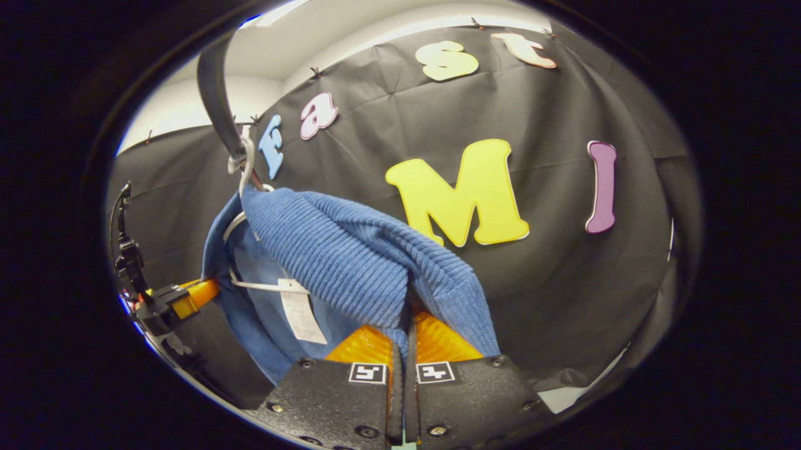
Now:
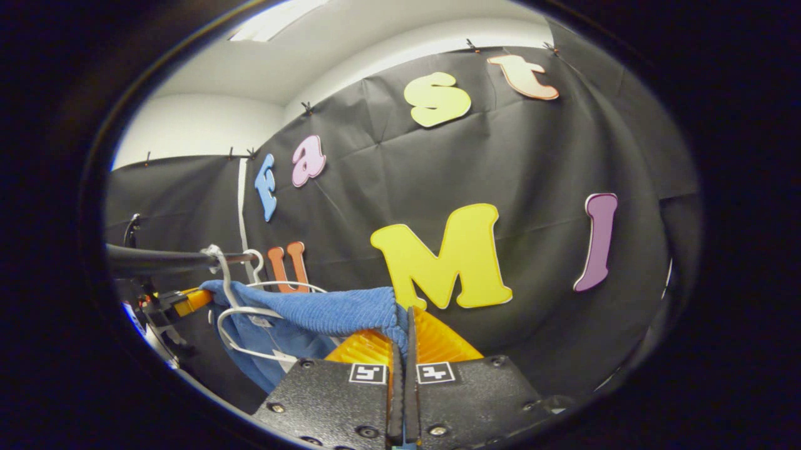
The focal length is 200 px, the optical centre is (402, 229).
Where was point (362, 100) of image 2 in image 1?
[373, 61]
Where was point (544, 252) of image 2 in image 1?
[555, 189]
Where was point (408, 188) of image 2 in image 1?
[423, 129]
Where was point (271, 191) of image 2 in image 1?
[278, 148]
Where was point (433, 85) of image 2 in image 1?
[443, 50]
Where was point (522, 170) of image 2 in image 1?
[528, 117]
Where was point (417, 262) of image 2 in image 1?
[434, 195]
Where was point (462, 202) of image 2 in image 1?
[476, 138]
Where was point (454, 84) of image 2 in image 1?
[462, 50]
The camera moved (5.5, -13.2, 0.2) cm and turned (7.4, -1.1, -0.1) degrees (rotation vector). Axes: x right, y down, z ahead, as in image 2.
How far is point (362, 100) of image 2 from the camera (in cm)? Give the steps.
In image 1: (373, 61)
Lens distortion: too large to triangulate
Depth by eye ≈ 61.4 cm
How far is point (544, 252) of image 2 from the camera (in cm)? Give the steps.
In image 1: (555, 189)
Lens distortion: too large to triangulate
Depth by eye ≈ 39.9 cm
